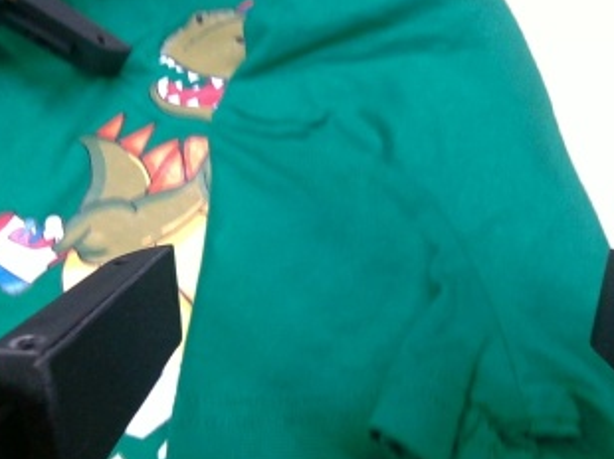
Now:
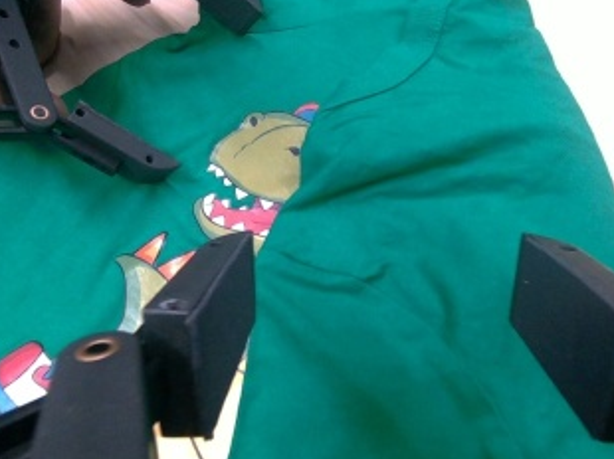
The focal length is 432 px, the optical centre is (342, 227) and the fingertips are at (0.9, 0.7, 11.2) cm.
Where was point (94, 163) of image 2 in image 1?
[47, 45]
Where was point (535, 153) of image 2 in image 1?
[452, 13]
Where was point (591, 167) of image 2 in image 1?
[502, 23]
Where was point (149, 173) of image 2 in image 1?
[103, 56]
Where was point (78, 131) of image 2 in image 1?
[28, 9]
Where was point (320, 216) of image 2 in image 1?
[266, 81]
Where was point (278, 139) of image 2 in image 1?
[223, 33]
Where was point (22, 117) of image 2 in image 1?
out of view
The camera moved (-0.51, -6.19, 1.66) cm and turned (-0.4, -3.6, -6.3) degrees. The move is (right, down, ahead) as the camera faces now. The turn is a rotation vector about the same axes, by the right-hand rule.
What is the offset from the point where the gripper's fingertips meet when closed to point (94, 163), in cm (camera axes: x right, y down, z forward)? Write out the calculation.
Match in image 1: (47, 45)
Lens distortion: small
Corrected for the turn = (47, 45) rotated by (0.4, 3.6, 6.3) degrees = (105, 20)
Parallax in y = 20 - 163 = -143 px
Pixels from centre = 20 - 227 = -207 px
Depth = (focal length × move down - pixels from centre × move ahead) / parallax = (432 × (-6.19) - (-207) × 1.66) / (-143) = (-2674.08 - (-343.62)) / (-143) = -2330.46 / (-143) = 16.3 cm
Right of the camera = (x - centre x) × depth / focal length = (94 - 342) × 16.3 / 432 = -9.4 cm
Down from the camera = (y - centre y) × depth / focal length = (163 - 227) × 16.3 / 432 = -2.4 cm
Offset = (right, down, depth) - fingertips = (-9.4, -2.4, 16.3) - (0.9, 0.7, 11.2) = (-10.3, -3.1, 5.1) cm
Between the fingers? no
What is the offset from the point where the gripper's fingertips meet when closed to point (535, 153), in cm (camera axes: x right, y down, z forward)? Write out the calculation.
Match in image 1: (452, 13)
Lens distortion: small
Corrected for the turn = (452, 13) rotated by (0.4, 3.6, 6.3) degrees = (506, 20)
Parallax in y = 20 - 153 = -133 px
Pixels from centre = 20 - 227 = -207 px
Depth = (focal length × move down - pixels from centre × move ahead) / parallax = (432 × (-6.19) - (-207) × 1.66) / (-133) = (-2674.08 - (-343.62)) / (-133) = -2330.46 / (-133) = 17.5 cm
Right of the camera = (x - centre x) × depth / focal length = (535 - 342) × 17.5 / 432 = 7.8 cm
Down from the camera = (y - centre y) × depth / focal length = (153 - 227) × 17.5 / 432 = -3.0 cm
Offset = (right, down, depth) - fingertips = (7.8, -3.0, 17.5) - (0.9, 0.7, 11.2) = (6.9, -3.7, 6.3) cm
Between the fingers? no
